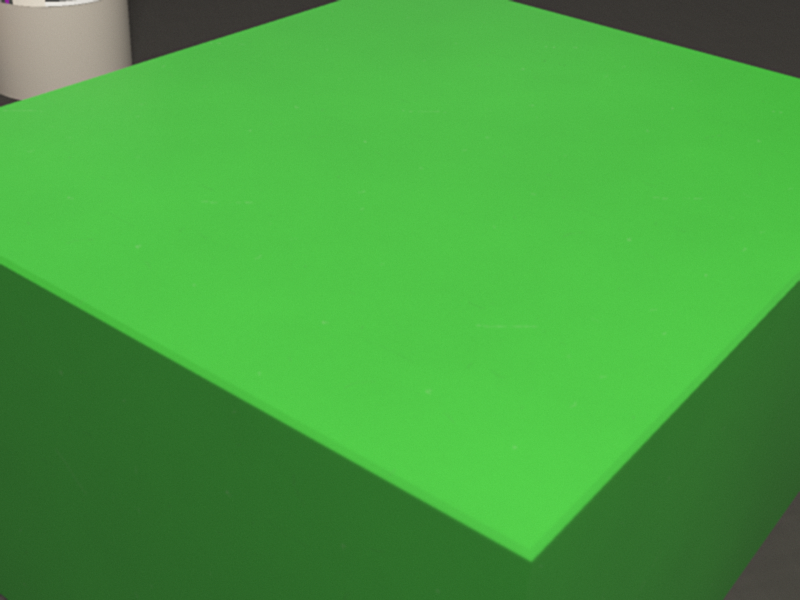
distance camera to the spot at pixel <182, 84>: 0.24 meters
the spot at pixel <617, 461> depth value: 0.14 meters
the spot at pixel <799, 117> ↔ the spot at pixel <97, 118> distance: 0.15 meters
